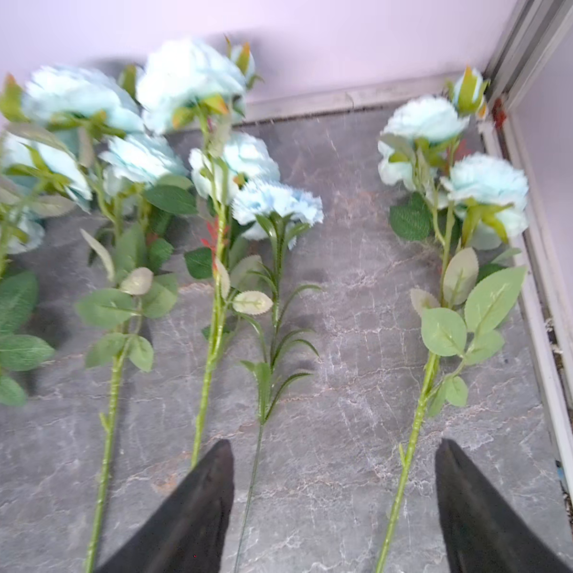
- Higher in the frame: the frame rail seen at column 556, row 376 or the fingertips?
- the frame rail seen at column 556, row 376
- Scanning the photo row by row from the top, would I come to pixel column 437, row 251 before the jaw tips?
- yes
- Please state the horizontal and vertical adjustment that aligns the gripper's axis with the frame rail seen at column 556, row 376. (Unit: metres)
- right by 0.192 metres, then down by 0.105 metres
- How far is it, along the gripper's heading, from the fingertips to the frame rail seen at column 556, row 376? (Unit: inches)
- approx. 6.0 inches
